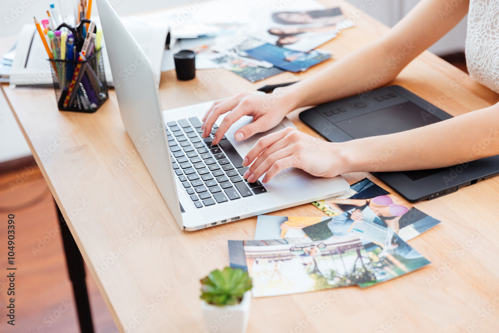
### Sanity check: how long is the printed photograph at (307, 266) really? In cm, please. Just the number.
16

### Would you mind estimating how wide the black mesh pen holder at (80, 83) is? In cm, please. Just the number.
9

